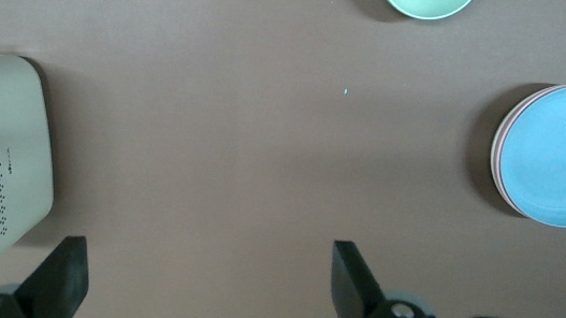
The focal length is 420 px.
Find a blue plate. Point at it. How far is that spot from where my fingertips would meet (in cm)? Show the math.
Where the fingertips would meet: pixel (210, 263), depth ≈ 16.4 cm
Blue plate: pixel (537, 157), depth ≈ 56.9 cm
Ahead = object depth − fingertip depth = 56.9 − 16.4 = 40.5 cm
Right of the fingertips ≈ 42.6 cm
Down from the fingertips ≈ 0.9 cm
Total distance = √(ahead² + right² + down²) = √(40.5² + 42.6² + 0.9²) = 58.8 cm
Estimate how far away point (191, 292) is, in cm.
63.7
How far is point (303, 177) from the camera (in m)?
0.61
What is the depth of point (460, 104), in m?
0.58
